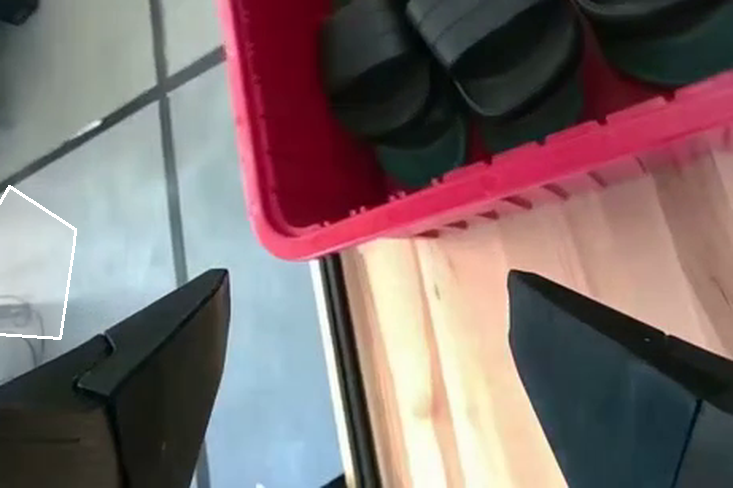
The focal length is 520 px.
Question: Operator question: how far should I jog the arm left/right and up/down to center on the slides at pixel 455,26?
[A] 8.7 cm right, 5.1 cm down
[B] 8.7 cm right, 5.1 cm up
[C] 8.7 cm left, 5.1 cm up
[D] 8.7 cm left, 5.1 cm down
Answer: B

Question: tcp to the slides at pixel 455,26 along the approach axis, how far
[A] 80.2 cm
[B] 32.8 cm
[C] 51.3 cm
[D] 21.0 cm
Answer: B

